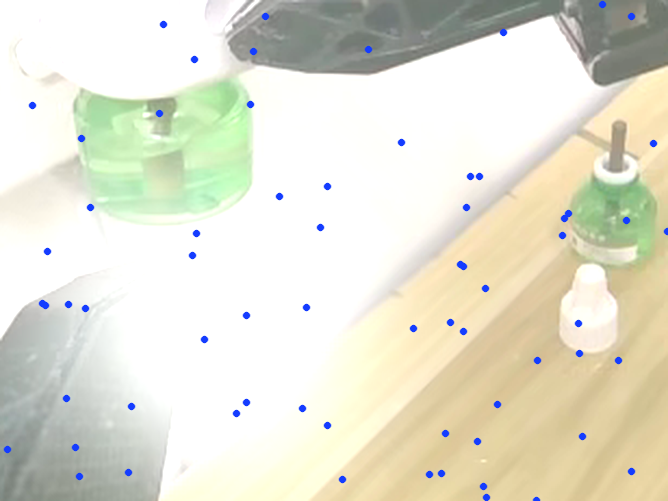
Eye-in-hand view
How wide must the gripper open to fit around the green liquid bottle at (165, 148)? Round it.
I'd estimate 4 cm.
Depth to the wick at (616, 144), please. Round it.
It's 43 cm away.
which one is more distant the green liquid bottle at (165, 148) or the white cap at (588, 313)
The white cap sits farther back.
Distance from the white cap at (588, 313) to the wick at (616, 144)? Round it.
Somewhere around 9 cm.
